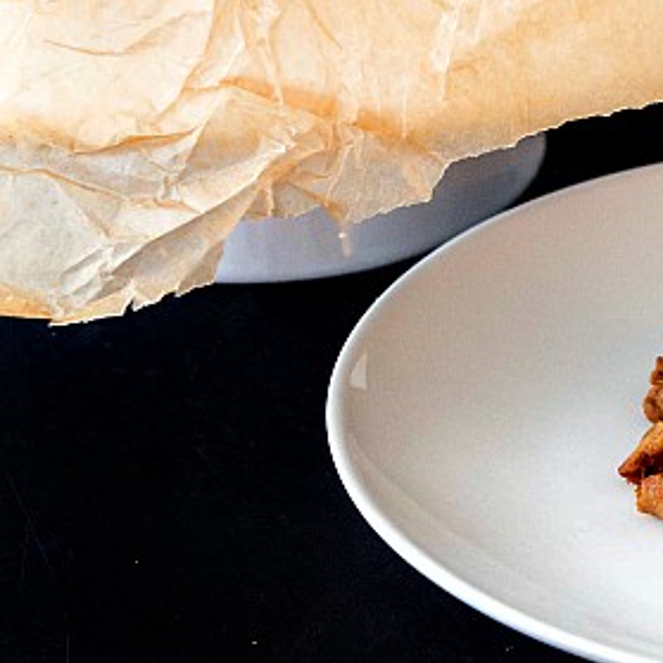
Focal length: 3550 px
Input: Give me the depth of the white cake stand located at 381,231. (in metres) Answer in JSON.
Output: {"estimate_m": 0.674}
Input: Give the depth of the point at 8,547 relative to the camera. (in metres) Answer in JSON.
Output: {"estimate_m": 0.611}
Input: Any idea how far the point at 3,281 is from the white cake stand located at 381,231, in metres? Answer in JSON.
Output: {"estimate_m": 0.086}
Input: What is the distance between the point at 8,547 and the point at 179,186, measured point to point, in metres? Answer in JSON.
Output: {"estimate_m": 0.068}
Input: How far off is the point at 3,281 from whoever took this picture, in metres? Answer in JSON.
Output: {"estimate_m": 0.612}
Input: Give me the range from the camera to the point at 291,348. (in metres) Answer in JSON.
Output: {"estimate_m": 0.659}
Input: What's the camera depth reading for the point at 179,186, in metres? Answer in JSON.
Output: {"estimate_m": 0.615}
